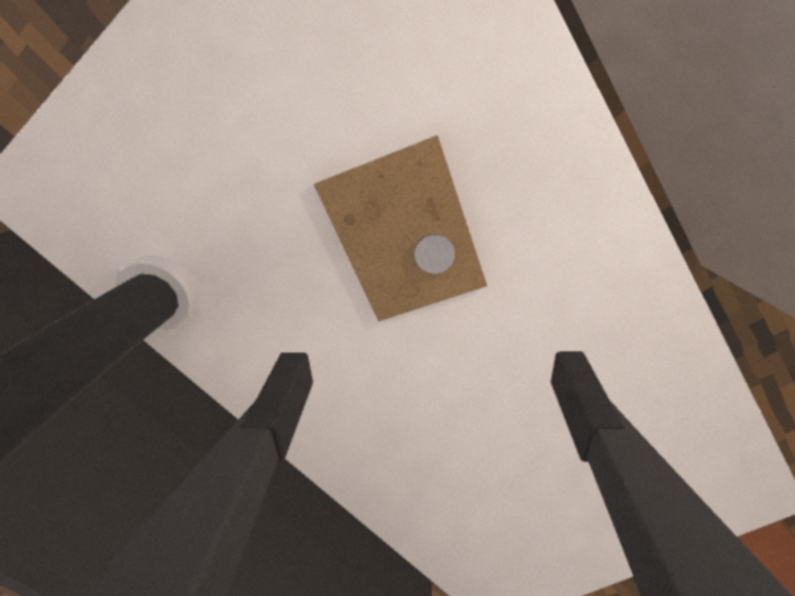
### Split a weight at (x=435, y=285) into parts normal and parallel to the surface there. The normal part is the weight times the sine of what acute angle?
Approx. 90 deg.

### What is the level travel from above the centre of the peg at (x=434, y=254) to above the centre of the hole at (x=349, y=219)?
Approx. 100 mm.

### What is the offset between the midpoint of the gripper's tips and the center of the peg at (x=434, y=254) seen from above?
Approx. 66 mm.

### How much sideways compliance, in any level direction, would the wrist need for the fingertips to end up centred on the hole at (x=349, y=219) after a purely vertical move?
Approx. 91 mm.

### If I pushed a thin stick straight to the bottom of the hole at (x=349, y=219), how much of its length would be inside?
Approx. 6 mm.

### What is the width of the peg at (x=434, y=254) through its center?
Approx. 44 mm.

